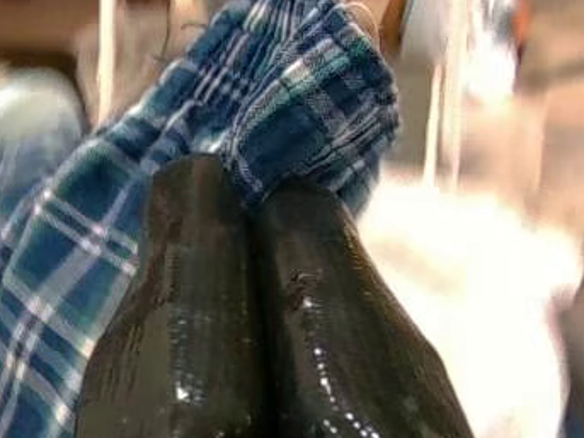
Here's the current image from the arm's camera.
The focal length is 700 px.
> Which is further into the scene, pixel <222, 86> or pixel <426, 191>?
pixel <426, 191>
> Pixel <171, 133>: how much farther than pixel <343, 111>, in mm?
30 millimetres
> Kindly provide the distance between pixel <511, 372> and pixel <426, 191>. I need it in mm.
93 millimetres
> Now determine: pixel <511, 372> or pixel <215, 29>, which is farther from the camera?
pixel <511, 372>
